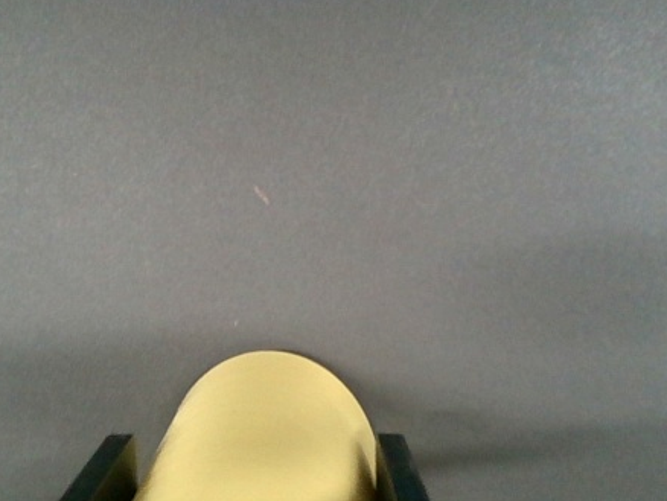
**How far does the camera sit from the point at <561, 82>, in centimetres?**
18.1 cm

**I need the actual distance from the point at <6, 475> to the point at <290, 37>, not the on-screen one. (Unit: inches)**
6.6 in

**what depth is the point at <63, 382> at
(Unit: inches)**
7.2 in

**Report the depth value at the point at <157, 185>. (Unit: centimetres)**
18.0 cm

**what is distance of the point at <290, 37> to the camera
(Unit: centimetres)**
17.9 cm

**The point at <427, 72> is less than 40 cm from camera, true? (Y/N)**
Y

